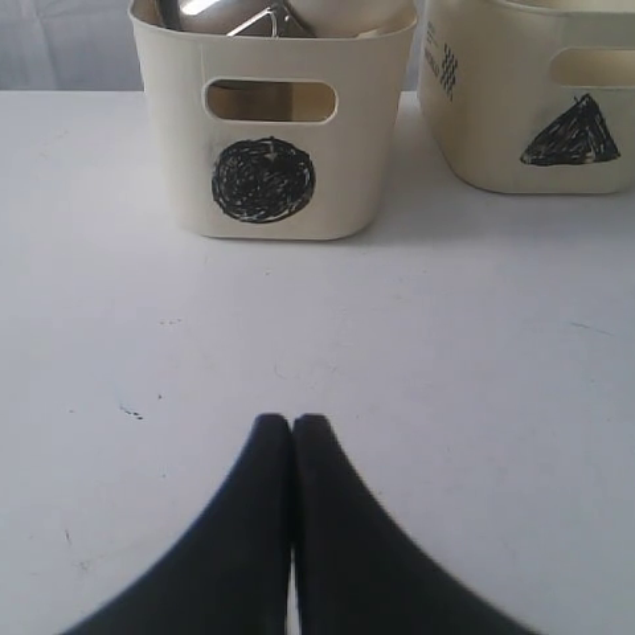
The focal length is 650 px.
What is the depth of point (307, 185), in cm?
41.7
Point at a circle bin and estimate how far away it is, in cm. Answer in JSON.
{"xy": [273, 147], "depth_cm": 39.4}
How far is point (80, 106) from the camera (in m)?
0.65
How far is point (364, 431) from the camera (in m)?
0.32
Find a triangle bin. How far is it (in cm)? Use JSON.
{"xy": [562, 126], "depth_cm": 46.6}
